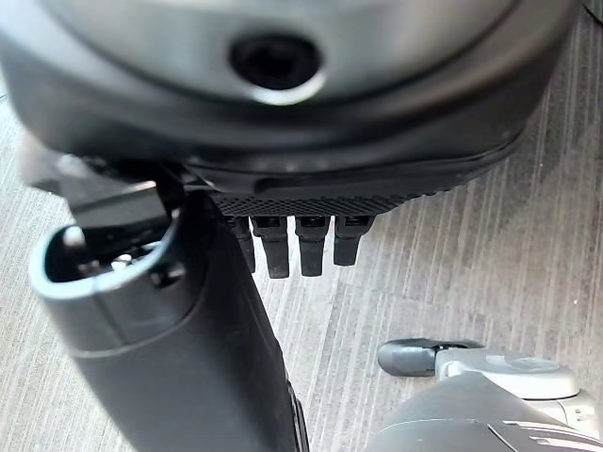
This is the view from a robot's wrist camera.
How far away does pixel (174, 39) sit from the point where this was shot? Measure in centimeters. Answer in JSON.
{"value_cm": 4.0}
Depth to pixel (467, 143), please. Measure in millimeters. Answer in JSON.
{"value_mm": 56}
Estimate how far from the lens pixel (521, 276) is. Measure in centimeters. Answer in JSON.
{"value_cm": 53.9}
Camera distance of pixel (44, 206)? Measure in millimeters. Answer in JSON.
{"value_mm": 930}
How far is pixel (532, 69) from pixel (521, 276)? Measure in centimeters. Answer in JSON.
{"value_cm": 62.9}
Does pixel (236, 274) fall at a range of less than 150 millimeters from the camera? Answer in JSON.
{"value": true}
